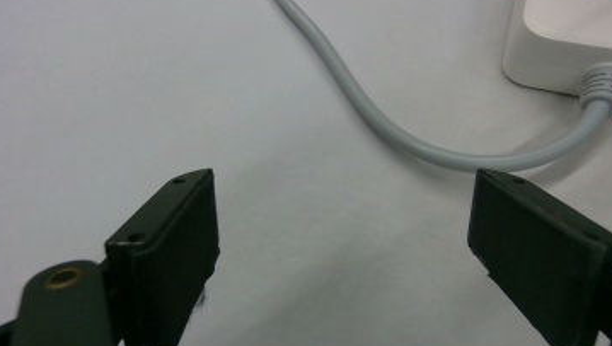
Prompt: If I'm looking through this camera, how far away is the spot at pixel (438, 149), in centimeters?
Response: about 14.9 cm

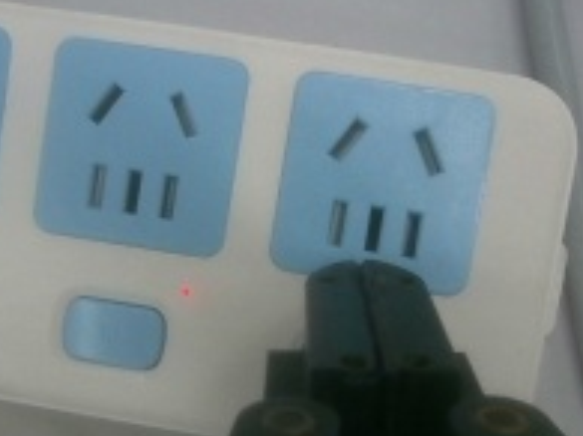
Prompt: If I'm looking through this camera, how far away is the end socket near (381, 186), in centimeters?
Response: about 11.1 cm

